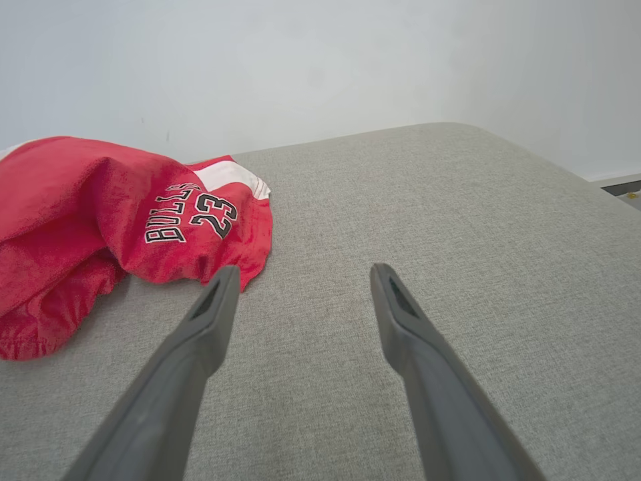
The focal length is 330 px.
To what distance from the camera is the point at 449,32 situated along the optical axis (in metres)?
0.622

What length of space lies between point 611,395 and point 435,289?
10.4 cm

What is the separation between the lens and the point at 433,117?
699 millimetres

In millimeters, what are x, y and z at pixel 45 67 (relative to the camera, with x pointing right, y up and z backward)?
(-461, 292, -541)

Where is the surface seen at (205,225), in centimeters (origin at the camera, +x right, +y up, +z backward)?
(-8.1, 1.0, -22.8)

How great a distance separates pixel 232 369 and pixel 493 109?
76.0 centimetres

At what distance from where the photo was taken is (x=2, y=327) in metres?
0.178

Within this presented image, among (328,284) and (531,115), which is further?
(531,115)

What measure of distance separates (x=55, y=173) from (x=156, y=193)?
5.9cm

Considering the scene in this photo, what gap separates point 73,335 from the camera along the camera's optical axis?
0.695 feet

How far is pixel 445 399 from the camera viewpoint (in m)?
0.067

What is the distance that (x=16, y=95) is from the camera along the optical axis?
0.551m

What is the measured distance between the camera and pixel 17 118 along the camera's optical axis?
0.569 metres

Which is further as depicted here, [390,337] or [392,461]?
[392,461]

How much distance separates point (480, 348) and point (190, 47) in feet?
2.066

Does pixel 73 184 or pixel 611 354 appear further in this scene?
pixel 73 184

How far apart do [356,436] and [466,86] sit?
719mm

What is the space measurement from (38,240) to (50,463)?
12.6 centimetres

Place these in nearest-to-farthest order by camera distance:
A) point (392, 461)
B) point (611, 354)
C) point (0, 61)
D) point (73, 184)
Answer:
point (392, 461) < point (611, 354) < point (73, 184) < point (0, 61)

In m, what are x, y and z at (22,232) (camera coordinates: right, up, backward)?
(-0.169, 0.005, -0.178)

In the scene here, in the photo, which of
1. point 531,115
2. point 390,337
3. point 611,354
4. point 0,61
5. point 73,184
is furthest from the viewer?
point 531,115

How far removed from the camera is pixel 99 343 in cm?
20.5

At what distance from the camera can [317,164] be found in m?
0.392
